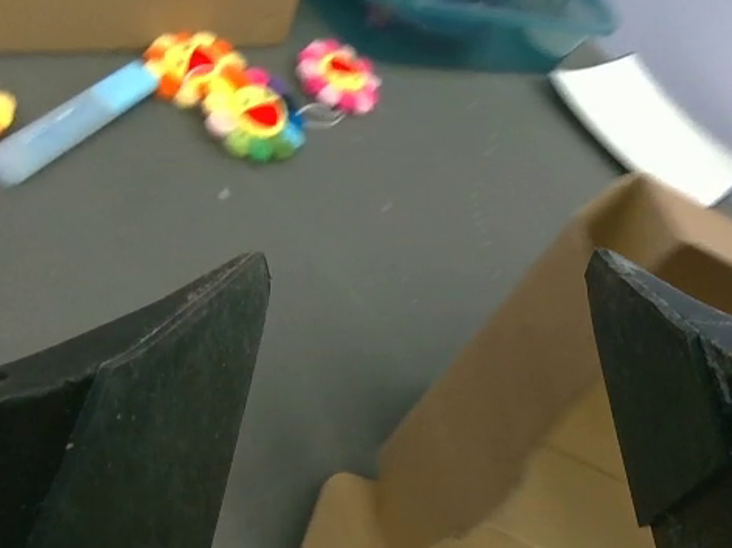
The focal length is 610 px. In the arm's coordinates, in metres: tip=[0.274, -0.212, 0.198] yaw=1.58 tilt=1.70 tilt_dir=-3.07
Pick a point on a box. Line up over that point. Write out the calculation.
Box: pixel (501, 468)
Spot straight below the gripper: (242, 519)
Error right in the picture ~ 0.067 m
Error up in the picture ~ -0.006 m (measured parallel to the ground, though from here the point appears above the landing spot)
Picture right, in the arm's axes = (cos(yaw), sin(yaw)) = (cos(1.58), sin(1.58)) = (-0.009, 1.000)
Picture up, in the arm's axes = (-sin(yaw), cos(yaw)) = (-1.000, -0.009)
Move = error right * picture right + error up * picture up = 0.067 * (-0.009, 1.000) + (-0.006) * (-1.000, -0.009) = (0.005, 0.067) m
New position = tip + move = (0.274, -0.212) + (0.005, 0.067) = (0.279, -0.145) m
Distance to move = sqrt(0.005**2 + 0.067**2) = 0.067 m
Lined up already (within 0.02 m)? 0.067 >= 0.02, so no
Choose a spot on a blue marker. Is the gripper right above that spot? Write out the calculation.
Blue marker: pixel (25, 152)
Spot straight below the gripper: (242, 519)
Error right in the picture ~ -0.157 m
Error up in the picture ~ 0.147 m
Picture right, in the arm's axes = (cos(yaw), sin(yaw)) = (cos(1.58), sin(1.58)) = (-0.009, 1.000)
Picture up, in the arm's axes = (-sin(yaw), cos(yaw)) = (-1.000, -0.009)
Move = error right * picture right + error up * picture up = -0.157 * (-0.009, 1.000) + 0.147 * (-1.000, -0.009) = (-0.146, -0.158) m
New position = tip + move = (0.274, -0.212) + (-0.146, -0.158) = (0.128, -0.370) m
Distance to move = sqrt((-0.146)**2 + (-0.158)**2) = 0.215 m
Lined up (within 0.02 m)? 0.215 >= 0.02, so no
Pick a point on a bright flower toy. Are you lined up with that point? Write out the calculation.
Bright flower toy: pixel (336, 75)
Spot straight below the gripper: (242, 519)
Error right in the picture ~ -0.006 m (measured parallel to the ground, though from here the point appears right of the landing spot)
Error up in the picture ~ 0.320 m
Picture right, in the arm's axes = (cos(yaw), sin(yaw)) = (cos(1.58), sin(1.58)) = (-0.009, 1.000)
Picture up, in the arm's axes = (-sin(yaw), cos(yaw)) = (-1.000, -0.009)
Move = error right * picture right + error up * picture up = -0.006 * (-0.009, 1.000) + 0.320 * (-1.000, -0.009) = (-0.320, -0.009) m
New position = tip + move = (0.274, -0.212) + (-0.320, -0.009) = (-0.046, -0.221) m
Distance to move = sqrt((-0.320)**2 + (-0.009)**2) = 0.320 m
Lined up (within 0.02 m)? 0.320 >= 0.02, so no
